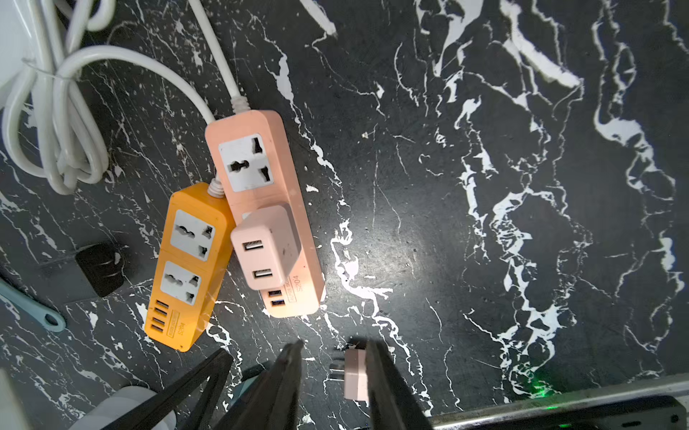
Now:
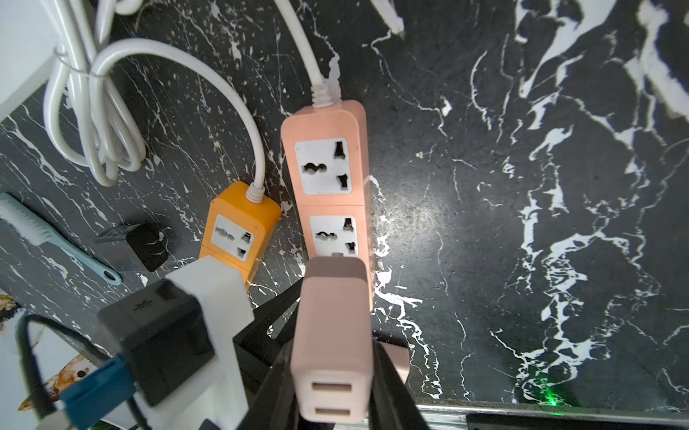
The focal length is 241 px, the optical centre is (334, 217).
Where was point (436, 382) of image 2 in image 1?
[424, 392]
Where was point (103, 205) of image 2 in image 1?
[54, 229]
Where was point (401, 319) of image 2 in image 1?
[375, 317]
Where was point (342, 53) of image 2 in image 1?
[289, 54]
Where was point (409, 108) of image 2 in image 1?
[350, 94]
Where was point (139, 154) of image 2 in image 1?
[101, 165]
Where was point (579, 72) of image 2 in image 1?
[473, 53]
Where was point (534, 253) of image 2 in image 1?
[481, 217]
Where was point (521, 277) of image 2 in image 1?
[476, 246]
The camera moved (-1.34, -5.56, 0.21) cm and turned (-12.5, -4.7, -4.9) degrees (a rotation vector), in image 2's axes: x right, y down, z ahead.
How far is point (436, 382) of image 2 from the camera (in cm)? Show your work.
Match in image 1: (424, 392)
Lens distortion: small, but non-square pixels can throw off triangulation
Depth by eye ≈ 28.8 cm
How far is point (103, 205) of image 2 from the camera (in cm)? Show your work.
Match in image 1: (54, 229)
Lens distortion: small
Corrected for the turn = (54, 229) rotated by (12.5, 4.7, 4.9) degrees = (93, 155)
Parallax in y = 155 - 205 = -50 px
Pixels from centre = 155 - 217 = -62 px
Depth = (focal length · move down - pixels from centre · move ahead) / parallax = (241 · (-5.56) - (-62) · 0.21) / (-50) = (-1339.96 - (-13.02)) / (-50) = -1326.94 / (-50) = 26.5 cm
